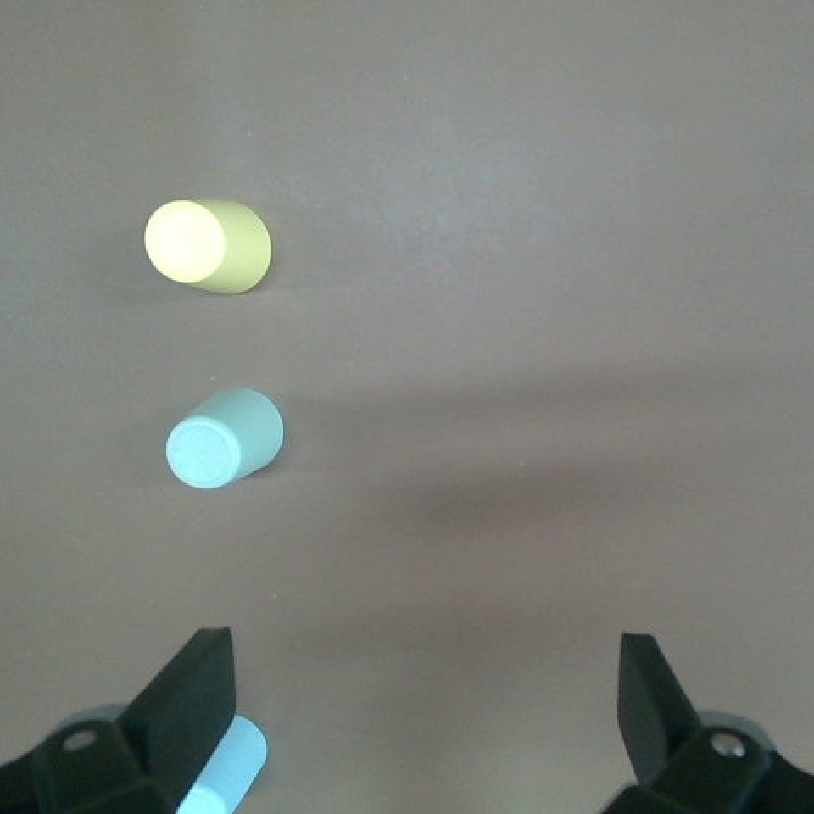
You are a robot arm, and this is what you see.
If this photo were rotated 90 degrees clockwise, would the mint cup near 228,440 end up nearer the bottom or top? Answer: top
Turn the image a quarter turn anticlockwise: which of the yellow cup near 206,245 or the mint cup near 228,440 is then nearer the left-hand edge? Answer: the yellow cup
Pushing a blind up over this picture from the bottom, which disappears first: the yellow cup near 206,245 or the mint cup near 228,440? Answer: the mint cup
